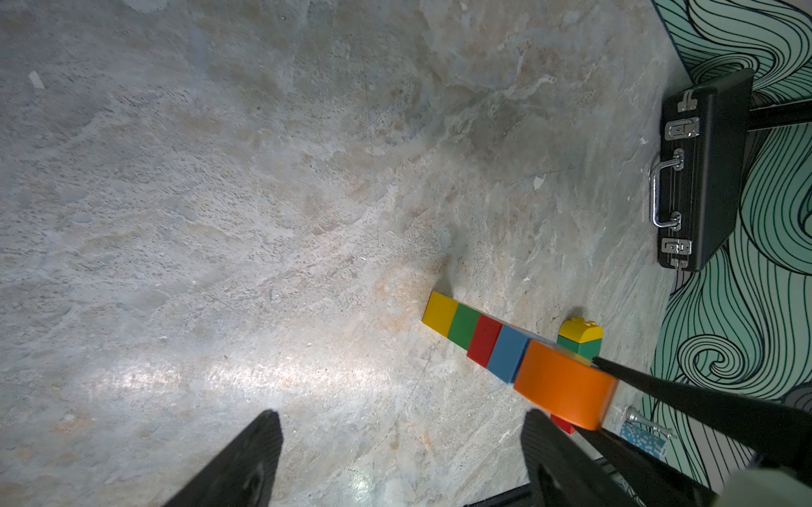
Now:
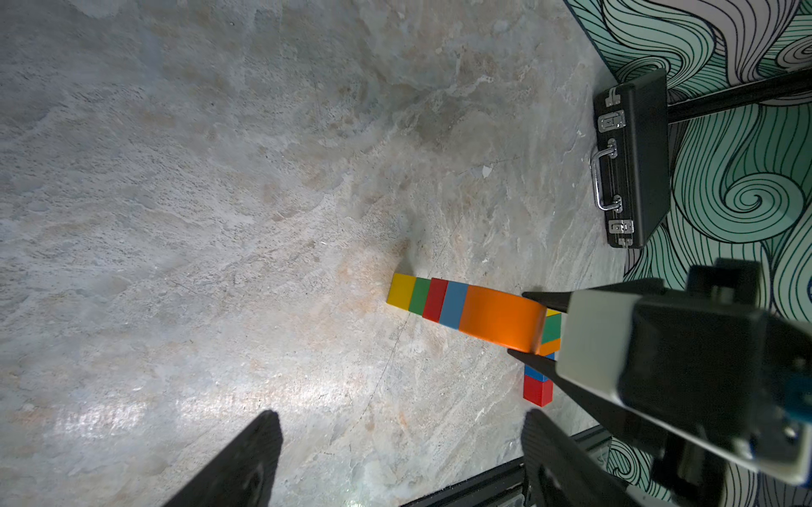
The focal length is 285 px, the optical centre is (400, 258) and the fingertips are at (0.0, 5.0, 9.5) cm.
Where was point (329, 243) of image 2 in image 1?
[368, 258]
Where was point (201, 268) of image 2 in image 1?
[238, 283]
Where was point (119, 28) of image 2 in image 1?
[166, 24]
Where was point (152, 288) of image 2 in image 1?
[189, 303]
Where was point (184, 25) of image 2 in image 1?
[233, 19]
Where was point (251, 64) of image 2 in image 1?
[301, 63]
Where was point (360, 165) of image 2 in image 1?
[407, 175]
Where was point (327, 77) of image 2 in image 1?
[379, 77]
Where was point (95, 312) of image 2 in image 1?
[134, 326]
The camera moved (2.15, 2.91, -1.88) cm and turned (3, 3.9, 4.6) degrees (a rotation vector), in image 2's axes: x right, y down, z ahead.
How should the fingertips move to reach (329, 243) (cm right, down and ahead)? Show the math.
In image 1: (368, 258)
Lens distortion: small
Corrected for the turn = (368, 258) rotated by (-3, -3.9, -4.6) degrees = (349, 276)
Parallax in y = 276 − 243 = 33 px
Pixels from centre = 276 − 258 = 18 px
Depth = (focal length × move down − pixels from centre × move ahead) / parallax = (285 × 2.91 − 18 × (-1.88)) / 33 = (829.35 − (-33.84)) / 33 = 863.19 / 33 = 26.2 cm
Right of the camera = (x − centre x) × depth / focal length = (329 − 400) × 26.2 / 285 = -6.5 cm
Down from the camera = (y − centre y) × depth / focal length = (243 − 258) × 26.2 / 285 = -1.4 cm
From the fingertips = (right, down, depth) − fingertips = (-6.5, -1.4, 26.2) − (0.0, 5.0, 9.5) = (-6.5, -6.4, 16.7) cm
Between the fingers? no
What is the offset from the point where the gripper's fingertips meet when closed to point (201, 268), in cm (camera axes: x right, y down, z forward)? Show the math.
In image 1: (238, 283)
Lens distortion: small
Corrected for the turn = (238, 283) rotated by (-3, -3.9, -4.6) degrees = (213, 314)
Parallax in y = 314 − 268 = 46 px
Pixels from centre = 314 − 258 = 56 px
Depth = (focal length × move down − pixels from centre × move ahead) / parallax = (285 × 2.91 − 56 × (-1.88)) / 46 = (829.35 − (-105.28)) / 46 = 934.63 / 46 = 20.3 cm
Right of the camera = (x − centre x) × depth / focal length = (201 − 400) × 20.3 / 285 = -14.2 cm
Down from the camera = (y − centre y) × depth / focal length = (268 − 258) × 20.3 / 285 = 0.7 cm
From the fingertips = (right, down, depth) − fingertips = (-14.2, 0.7, 20.3) − (0.0, 5.0, 9.5) = (-14.2, -4.3, 10.8) cm
Between the fingers? no
